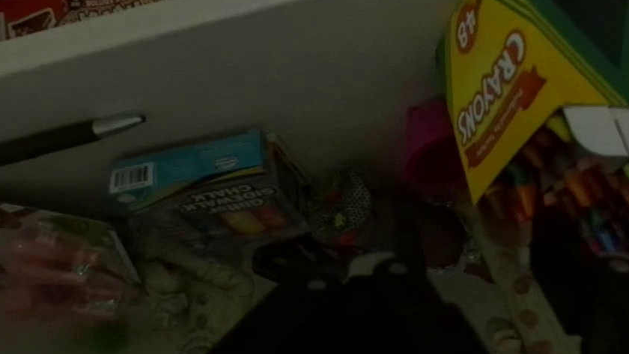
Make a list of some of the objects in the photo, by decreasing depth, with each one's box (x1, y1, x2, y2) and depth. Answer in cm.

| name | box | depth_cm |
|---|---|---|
| pink plastic cup | [403, 98, 467, 196] | 31.0 |
| crayon | [483, 182, 506, 220] | 21.5 |
| crayon | [505, 160, 538, 222] | 20.8 |
| crayon | [563, 168, 593, 208] | 19.6 |
| crayon | [519, 142, 547, 172] | 19.3 |
| crayon | [529, 128, 559, 153] | 18.8 |
| crayon | [544, 113, 574, 143] | 17.9 |

